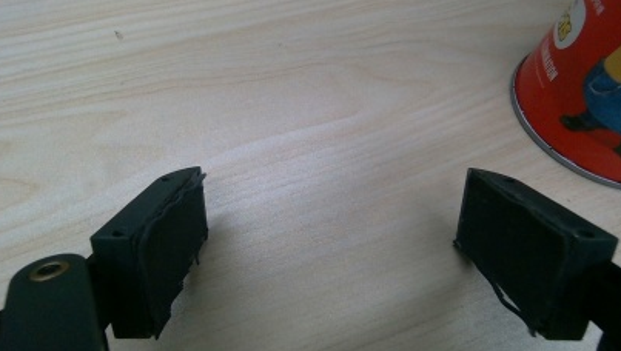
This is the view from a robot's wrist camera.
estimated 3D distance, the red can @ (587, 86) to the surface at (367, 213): 76 millimetres
